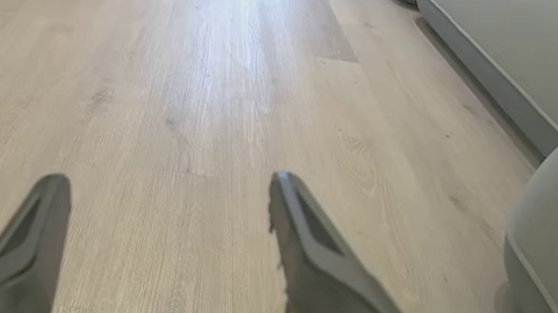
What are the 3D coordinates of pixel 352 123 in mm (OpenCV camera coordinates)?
(159, -76, 1178)

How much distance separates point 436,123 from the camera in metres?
1.256

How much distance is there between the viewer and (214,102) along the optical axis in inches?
44.38

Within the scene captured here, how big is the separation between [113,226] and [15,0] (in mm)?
987

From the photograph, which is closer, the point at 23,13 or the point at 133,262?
the point at 133,262

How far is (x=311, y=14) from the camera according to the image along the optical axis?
172.6cm

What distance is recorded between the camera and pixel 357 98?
4.219 ft

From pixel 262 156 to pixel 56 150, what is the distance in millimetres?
396

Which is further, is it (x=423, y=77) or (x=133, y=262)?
(x=423, y=77)

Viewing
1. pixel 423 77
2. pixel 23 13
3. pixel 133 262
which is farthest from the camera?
pixel 423 77

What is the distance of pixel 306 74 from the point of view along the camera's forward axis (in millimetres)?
1339

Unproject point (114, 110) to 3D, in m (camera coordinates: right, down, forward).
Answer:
(-0.346, -0.098, 1.012)

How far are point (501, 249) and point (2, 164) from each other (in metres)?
0.865

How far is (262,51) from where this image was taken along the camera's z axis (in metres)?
1.409

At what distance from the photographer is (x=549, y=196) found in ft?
2.280

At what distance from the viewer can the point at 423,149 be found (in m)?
1.149

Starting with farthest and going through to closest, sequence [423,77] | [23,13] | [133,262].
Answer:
[423,77] → [23,13] → [133,262]

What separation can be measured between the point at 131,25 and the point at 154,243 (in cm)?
84.0

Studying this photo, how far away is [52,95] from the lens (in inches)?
39.62

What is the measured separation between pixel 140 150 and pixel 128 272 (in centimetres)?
29.2

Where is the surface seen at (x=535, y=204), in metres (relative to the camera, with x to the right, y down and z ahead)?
(0.323, 0.060, 0.716)

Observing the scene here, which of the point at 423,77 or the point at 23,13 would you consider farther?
the point at 423,77

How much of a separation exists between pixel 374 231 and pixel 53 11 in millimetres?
1069
